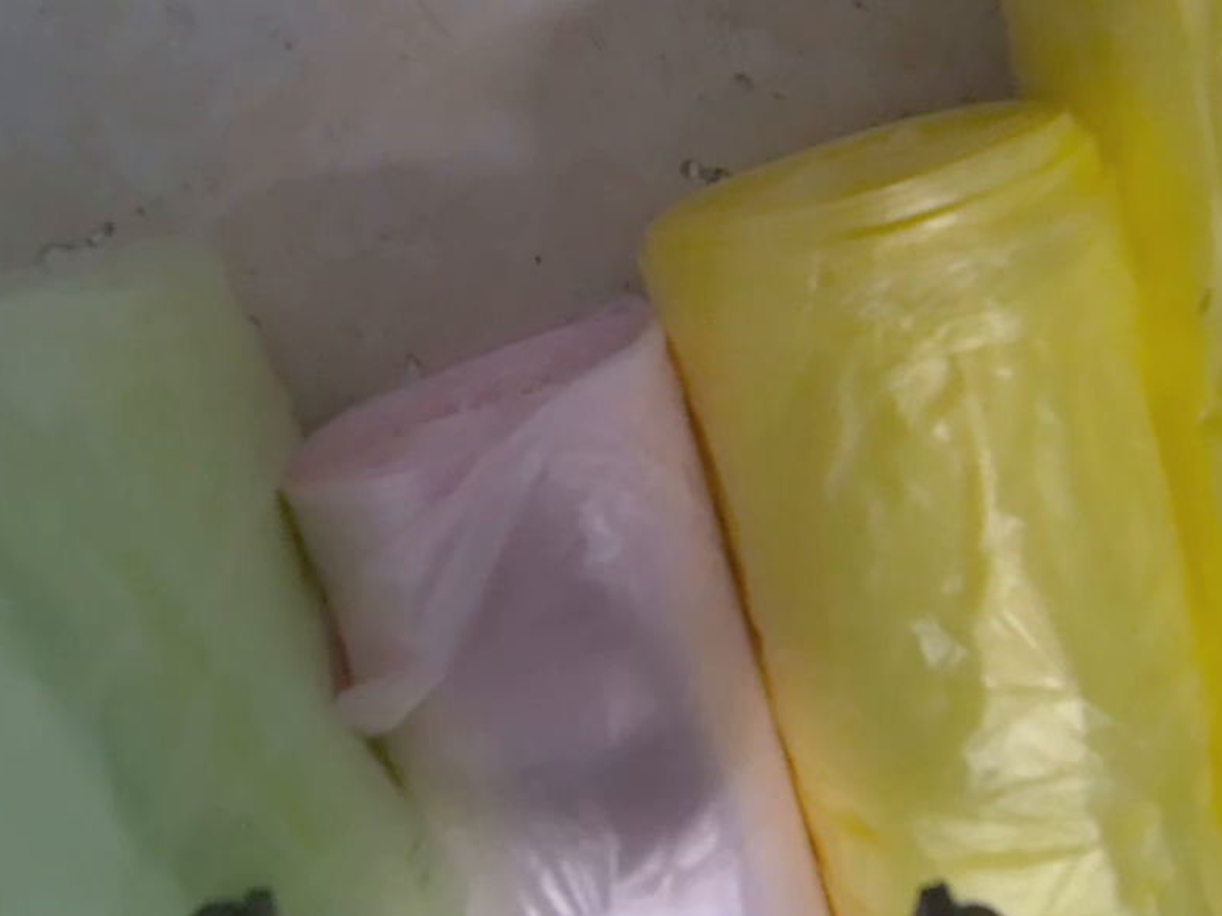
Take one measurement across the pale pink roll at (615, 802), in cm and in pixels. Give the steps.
True size ~ 3.8 cm
Endpoints: (446, 851), (782, 755)
Size in the image = sqrt((782 - 446)**2 + (851 - 755)**2) = 349 px
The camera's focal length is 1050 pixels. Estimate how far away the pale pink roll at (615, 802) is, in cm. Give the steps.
Distance from the camera = focal length * true size / size in the image = 1050 * 3.8 / 349 = 11.4 cm
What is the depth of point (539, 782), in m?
0.111
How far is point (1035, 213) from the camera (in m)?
0.104
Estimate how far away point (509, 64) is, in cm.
13.5
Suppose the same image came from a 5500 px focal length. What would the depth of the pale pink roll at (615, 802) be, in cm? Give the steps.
Distance from the camera = focal length * true size / size in the image = 5500 * 3.8 / 349 = 59.9 cm
